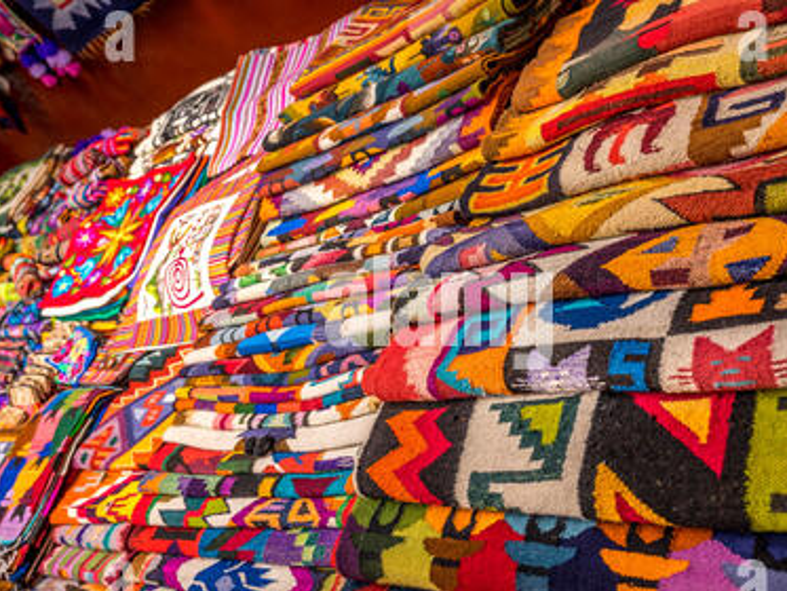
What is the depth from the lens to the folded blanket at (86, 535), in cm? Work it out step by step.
Opposite edges: (51, 537), (128, 537)
Physical size across the view ≈ 11.0 cm
Size in pixels = 128 − 51 = 77 px
Focal length ≈ 600 px
Distance from the camera = focal length × physical size / size in pixels = 600 × 11.0 / 77 = 85.7 cm
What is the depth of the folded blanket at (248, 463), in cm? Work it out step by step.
Opposite edges: (150, 458), (355, 462)
Physical size across the view ≈ 25.1 cm
Size in pixels = √((355 − 150)² + (462 − 458)²) = 205 px
Distance from the camera = focal length × physical size / size in pixels = 600 × 25.1 / 205 = 73.5 cm
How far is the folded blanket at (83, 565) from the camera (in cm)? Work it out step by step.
Opposite edges: (40, 561), (124, 569)
Physical size across the view ≈ 12.0 cm
Size in pixels = √((124 − 40)² + (569 − 561)²) = 84 px
Distance from the camera = focal length × physical size / size in pixels = 600 × 12.0 / 84 = 85.7 cm
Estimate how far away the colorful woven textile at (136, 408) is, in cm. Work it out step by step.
Opposite edges: (184, 347), (96, 469)
Physical size across the view ≈ 24.4 cm
Size in pixels = √((184 − 96)² + (469 − 347)²) = 150 px
Distance from the camera = focal length × physical size / size in pixels = 600 × 24.4 / 150 = 97.6 cm
